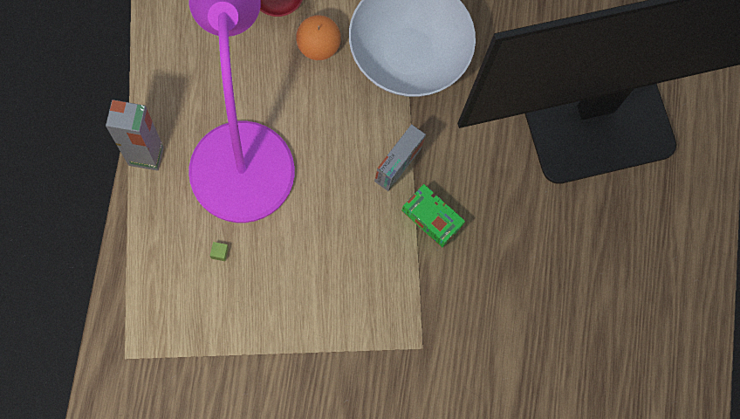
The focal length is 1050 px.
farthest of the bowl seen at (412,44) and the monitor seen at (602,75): The bowl.
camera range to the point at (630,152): 5 feet.
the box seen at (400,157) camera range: 5 feet.
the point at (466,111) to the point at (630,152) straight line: 1 foot.
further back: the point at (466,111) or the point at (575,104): The point at (575,104).
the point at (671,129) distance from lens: 5 feet.
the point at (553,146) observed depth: 5 feet.
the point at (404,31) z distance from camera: 5 feet.
